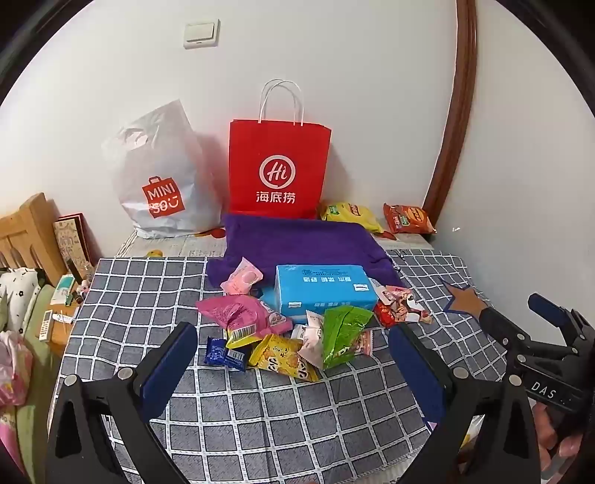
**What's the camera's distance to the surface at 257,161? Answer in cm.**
48.7 cm

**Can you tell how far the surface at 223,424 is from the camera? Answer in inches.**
8.2 in

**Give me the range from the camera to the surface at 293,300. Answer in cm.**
32.2 cm

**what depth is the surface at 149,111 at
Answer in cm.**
41.7 cm

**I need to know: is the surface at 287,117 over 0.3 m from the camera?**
Yes

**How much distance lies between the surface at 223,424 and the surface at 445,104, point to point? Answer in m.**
0.979 m

